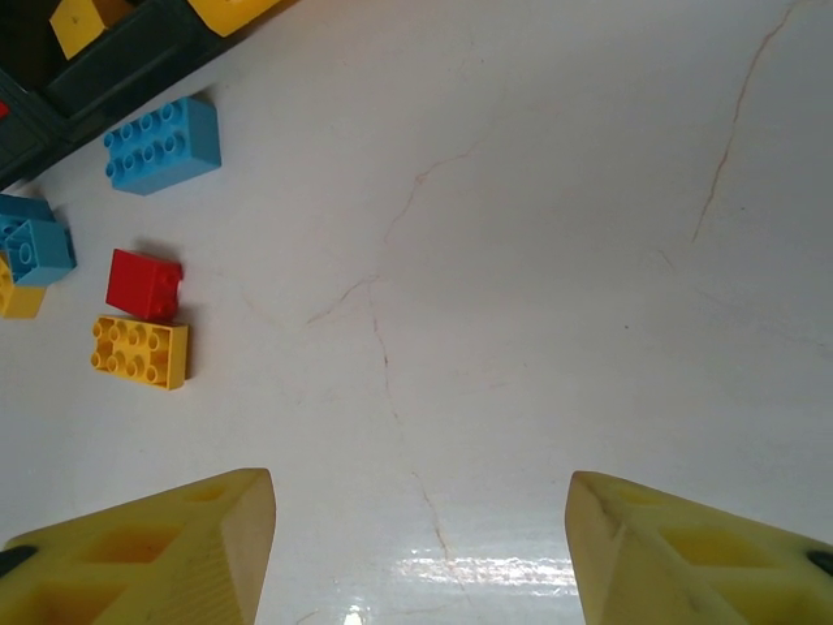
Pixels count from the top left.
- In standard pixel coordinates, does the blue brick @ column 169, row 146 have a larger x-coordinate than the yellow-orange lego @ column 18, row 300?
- Yes.
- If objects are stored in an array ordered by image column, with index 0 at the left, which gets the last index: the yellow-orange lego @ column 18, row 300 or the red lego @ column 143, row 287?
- The red lego.
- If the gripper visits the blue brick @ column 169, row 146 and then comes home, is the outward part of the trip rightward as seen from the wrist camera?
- No.
